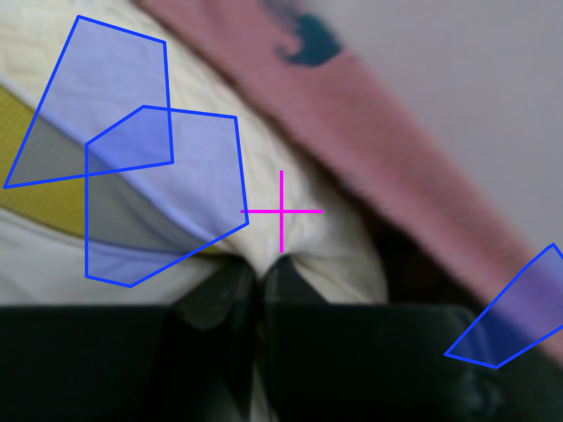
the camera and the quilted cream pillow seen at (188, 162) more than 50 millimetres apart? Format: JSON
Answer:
{"answer": true}
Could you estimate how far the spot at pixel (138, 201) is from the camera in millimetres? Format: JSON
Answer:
{"answer_mm": 104}
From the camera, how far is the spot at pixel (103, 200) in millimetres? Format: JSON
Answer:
{"answer_mm": 105}
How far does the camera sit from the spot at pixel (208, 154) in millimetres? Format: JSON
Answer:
{"answer_mm": 109}
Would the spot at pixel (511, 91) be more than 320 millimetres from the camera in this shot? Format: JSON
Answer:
{"answer": true}
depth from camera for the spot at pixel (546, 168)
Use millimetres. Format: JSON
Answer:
{"answer_mm": 585}
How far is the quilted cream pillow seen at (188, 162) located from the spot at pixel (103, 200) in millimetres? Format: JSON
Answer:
{"answer_mm": 28}
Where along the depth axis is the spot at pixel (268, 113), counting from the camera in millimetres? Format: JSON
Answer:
{"answer_mm": 130}
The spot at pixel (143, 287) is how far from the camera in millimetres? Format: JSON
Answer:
{"answer_mm": 114}
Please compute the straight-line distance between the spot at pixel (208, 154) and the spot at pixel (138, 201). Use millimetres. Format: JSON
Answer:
{"answer_mm": 25}
